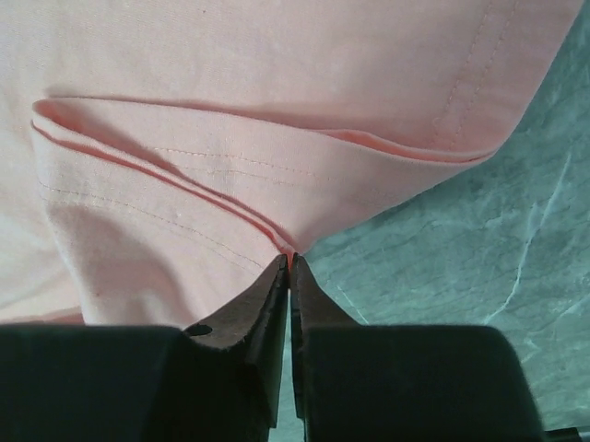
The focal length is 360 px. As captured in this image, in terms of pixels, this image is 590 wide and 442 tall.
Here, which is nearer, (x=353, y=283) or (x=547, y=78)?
(x=547, y=78)

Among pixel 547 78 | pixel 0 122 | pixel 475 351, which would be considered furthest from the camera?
pixel 0 122

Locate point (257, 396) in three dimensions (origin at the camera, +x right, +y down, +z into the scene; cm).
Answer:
(-0.8, 3.1, 6.2)

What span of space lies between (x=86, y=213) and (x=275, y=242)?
8.2 cm

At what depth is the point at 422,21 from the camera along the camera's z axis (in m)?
0.110

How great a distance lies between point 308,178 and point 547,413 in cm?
21.5

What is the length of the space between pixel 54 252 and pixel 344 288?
15.0 centimetres

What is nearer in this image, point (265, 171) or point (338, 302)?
point (265, 171)

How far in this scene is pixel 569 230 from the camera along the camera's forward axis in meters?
0.147

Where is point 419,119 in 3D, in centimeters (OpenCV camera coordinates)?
(4.1, -3.5, 12.7)

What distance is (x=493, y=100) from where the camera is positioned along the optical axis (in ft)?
0.388

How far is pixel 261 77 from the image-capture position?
0.415 ft

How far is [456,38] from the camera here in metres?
0.112

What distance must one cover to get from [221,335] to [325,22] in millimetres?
98

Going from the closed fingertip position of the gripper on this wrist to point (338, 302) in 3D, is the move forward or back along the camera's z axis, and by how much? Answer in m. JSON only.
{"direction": "forward", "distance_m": 0.035}

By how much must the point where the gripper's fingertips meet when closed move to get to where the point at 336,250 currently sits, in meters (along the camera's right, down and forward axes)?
(0.021, -0.004, 0.018)

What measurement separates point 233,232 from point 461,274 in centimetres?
10.6

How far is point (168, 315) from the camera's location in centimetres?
18.6

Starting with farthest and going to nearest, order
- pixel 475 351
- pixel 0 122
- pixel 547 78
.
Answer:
pixel 0 122, pixel 547 78, pixel 475 351

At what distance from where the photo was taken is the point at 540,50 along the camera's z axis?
0.109 m

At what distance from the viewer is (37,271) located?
0.638ft

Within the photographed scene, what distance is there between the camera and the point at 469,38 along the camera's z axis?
4.39 inches

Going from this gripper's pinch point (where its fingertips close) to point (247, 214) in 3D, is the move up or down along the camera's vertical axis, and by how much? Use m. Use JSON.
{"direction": "up", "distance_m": 0.021}

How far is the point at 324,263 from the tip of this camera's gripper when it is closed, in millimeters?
28

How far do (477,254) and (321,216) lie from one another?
0.072m

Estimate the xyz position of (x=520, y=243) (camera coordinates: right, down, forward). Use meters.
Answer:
(0.093, 0.010, 0.154)

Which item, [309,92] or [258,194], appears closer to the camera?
[309,92]
